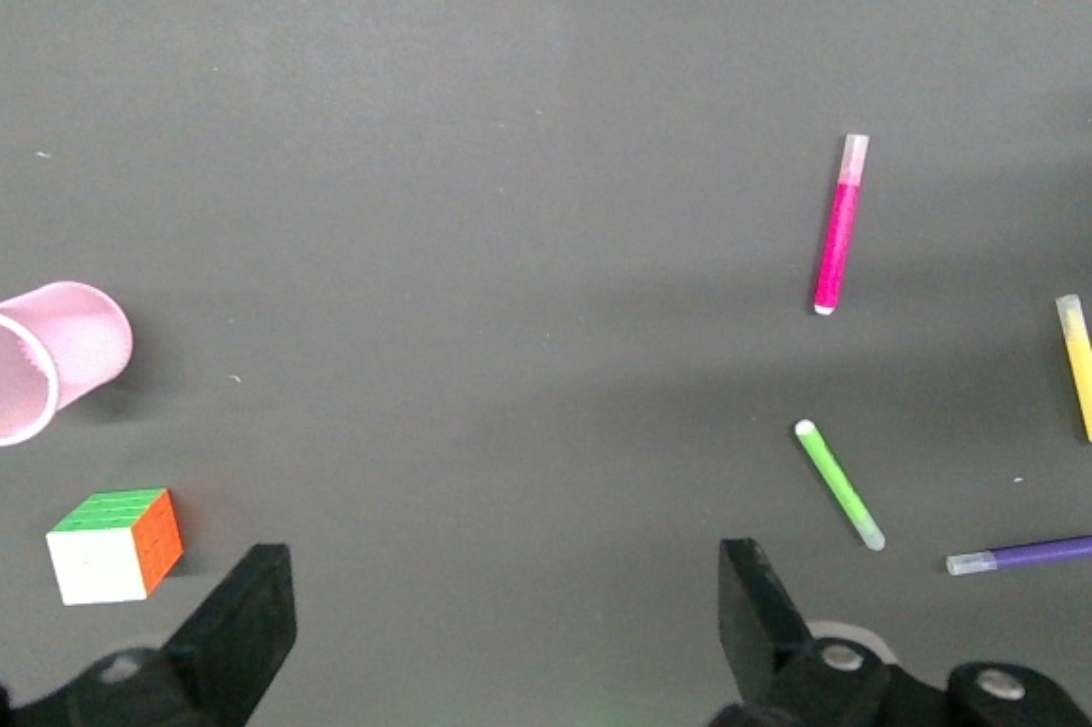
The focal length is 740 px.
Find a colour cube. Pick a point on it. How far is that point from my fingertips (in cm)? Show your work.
Where the fingertips would meet: at (508, 589), depth ≈ 16.4 cm
Colour cube: at (114, 543), depth ≈ 52.7 cm
Ahead = object depth - fingertip depth = 52.7 - 16.4 = 36.3 cm
Right of the fingertips ≈ -30.7 cm
Down from the fingertips ≈ 10.6 cm
Straight-line distance = √(ahead² + right² + down²) = √(36.3² + (-30.7)² + 10.6²) = 48.7 cm
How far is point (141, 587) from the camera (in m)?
0.537
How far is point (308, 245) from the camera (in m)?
0.535
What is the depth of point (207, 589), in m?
0.606
